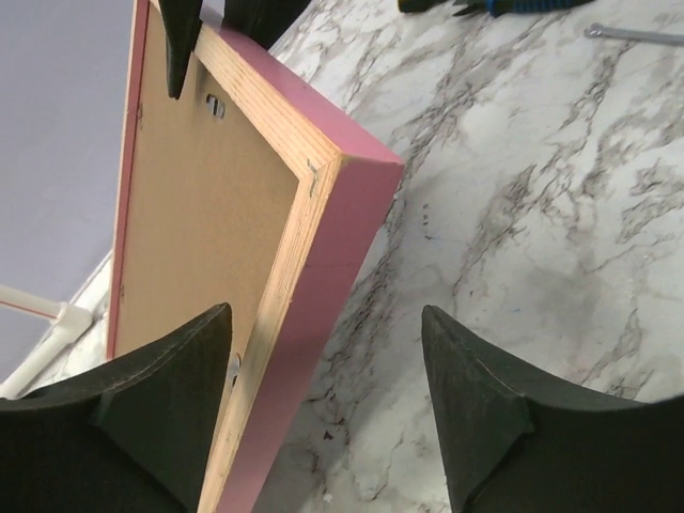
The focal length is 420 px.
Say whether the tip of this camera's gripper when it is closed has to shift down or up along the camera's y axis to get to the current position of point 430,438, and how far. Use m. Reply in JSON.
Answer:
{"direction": "down", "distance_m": 0.112}

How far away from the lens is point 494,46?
17.73 inches

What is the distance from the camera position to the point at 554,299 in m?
0.309

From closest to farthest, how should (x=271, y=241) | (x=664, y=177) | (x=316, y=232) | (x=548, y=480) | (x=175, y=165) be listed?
(x=548, y=480) → (x=316, y=232) → (x=271, y=241) → (x=175, y=165) → (x=664, y=177)

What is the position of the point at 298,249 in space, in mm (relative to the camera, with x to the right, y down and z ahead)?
(-13, -3, 116)

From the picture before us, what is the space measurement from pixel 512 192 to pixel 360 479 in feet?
0.878

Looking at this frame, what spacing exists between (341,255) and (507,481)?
0.069 m

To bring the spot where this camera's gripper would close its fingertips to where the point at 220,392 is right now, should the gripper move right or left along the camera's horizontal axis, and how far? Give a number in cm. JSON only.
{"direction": "left", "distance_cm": 3.3}

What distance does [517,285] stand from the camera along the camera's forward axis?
1.072 feet

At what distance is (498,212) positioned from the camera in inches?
14.28

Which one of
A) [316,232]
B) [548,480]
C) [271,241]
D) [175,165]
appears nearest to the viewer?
[548,480]

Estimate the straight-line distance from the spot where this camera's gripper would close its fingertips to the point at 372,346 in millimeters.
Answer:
226

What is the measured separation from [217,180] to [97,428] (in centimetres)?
15.5

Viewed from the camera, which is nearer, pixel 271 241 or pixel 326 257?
pixel 326 257

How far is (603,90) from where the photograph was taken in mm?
363

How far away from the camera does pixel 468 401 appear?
0.093 meters

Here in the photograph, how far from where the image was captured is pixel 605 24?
391 millimetres

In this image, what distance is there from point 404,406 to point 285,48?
0.597 meters

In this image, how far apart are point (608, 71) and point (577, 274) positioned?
0.198m

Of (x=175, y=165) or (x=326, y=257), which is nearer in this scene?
(x=326, y=257)

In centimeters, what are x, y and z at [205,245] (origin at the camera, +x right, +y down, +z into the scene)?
(-7.5, -0.9, 22.3)

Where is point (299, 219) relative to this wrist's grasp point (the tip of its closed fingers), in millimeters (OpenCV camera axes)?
(-6, -30, -34)

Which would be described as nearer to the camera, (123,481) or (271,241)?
(123,481)

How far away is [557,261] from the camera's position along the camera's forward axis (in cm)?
32.0

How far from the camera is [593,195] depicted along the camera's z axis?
1.075ft

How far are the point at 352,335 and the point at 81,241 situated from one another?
51.0cm

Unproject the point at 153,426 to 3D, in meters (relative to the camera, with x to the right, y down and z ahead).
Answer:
(-0.040, 0.035, 0.087)
